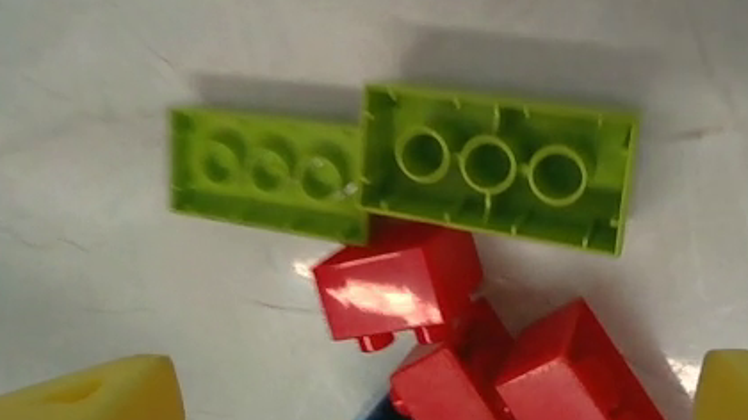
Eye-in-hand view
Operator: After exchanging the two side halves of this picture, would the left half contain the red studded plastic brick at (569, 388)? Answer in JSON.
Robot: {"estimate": "yes"}
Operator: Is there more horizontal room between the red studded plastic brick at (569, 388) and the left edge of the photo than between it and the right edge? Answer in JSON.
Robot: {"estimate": "yes"}
